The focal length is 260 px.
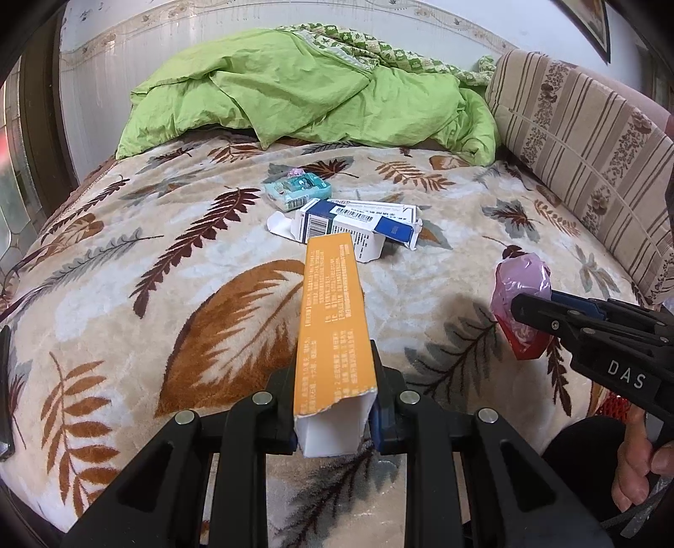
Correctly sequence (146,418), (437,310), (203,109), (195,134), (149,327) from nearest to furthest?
(146,418)
(149,327)
(437,310)
(203,109)
(195,134)

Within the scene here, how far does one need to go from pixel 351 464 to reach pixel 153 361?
144 millimetres

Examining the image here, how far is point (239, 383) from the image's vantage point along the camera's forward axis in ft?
0.464

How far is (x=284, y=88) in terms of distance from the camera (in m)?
0.434

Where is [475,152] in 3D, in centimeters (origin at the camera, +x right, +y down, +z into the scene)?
(37.0, -33.9, 55.4)

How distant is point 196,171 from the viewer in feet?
1.259

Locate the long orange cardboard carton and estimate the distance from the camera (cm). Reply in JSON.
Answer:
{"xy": [333, 321], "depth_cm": 8.7}

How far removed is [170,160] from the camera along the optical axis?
42.5 centimetres

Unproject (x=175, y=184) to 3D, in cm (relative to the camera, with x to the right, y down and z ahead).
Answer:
(-26.8, -16.0, 34.8)

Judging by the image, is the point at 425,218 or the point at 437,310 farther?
the point at 425,218

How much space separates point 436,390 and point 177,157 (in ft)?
1.963

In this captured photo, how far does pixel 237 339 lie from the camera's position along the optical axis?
164mm

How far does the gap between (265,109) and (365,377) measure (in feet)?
1.853

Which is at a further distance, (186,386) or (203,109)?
(203,109)

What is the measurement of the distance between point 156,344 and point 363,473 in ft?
0.529

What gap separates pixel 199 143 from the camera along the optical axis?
48.5 cm

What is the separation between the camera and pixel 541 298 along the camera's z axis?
122 millimetres

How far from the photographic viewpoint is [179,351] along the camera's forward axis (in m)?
0.150
